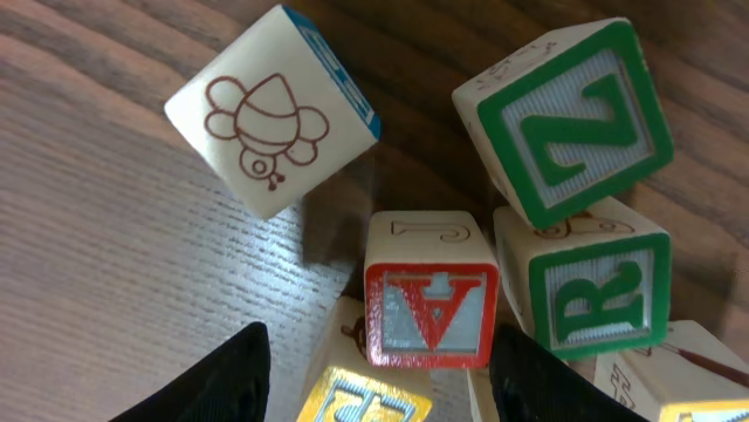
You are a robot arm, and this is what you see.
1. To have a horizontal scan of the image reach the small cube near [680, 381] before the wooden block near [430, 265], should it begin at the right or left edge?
Right
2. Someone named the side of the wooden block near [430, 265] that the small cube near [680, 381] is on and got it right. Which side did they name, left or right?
Right
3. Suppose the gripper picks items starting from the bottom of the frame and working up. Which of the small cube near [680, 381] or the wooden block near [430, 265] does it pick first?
The small cube
